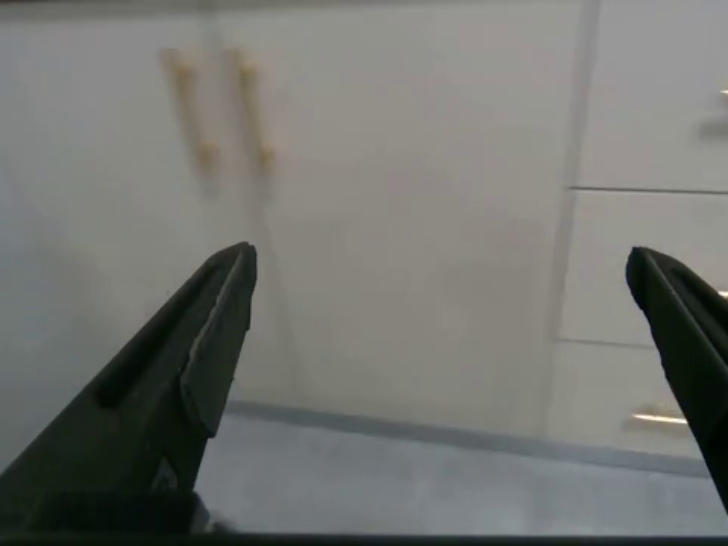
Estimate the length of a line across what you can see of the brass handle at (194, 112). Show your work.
Actual span ≈ 13.7 cm
Opposite edges: (174, 48), (212, 168)
Span in pixels = √((212 - 174)² + (168 - 48)²) = 126 px
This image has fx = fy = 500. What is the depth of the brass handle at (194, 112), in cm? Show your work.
Distance = focal length × actual span / span in pixels = 500 × 13.7 / 126 = 54.4 cm
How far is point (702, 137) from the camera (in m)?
0.465
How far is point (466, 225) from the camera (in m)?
0.571
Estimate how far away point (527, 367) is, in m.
0.665
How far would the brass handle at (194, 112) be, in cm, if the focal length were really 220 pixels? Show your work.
Distance = focal length × actual span / span in pixels = 220 × 13.7 / 126 = 23.9 cm
